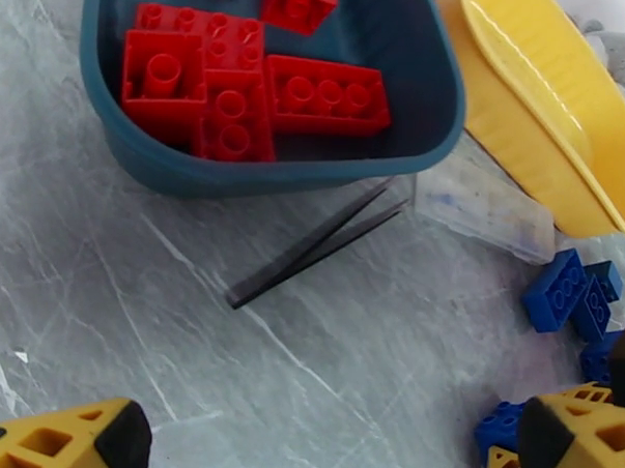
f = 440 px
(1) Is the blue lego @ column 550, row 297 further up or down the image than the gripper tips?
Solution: Up
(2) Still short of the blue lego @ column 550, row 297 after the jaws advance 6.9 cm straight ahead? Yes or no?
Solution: Yes
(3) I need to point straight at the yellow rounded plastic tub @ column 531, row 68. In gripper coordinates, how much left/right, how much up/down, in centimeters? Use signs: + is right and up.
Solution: 18, 4
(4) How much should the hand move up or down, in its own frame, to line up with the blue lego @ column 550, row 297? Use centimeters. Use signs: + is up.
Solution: -9
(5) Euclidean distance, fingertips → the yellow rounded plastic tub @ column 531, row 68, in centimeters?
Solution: 37
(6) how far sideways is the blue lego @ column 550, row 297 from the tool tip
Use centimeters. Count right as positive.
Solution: 14
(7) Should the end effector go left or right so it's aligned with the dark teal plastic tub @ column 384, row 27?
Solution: right
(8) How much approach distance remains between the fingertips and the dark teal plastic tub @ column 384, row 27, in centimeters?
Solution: 19
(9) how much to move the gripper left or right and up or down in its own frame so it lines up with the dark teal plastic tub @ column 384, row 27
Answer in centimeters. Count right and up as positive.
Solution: 2, 7
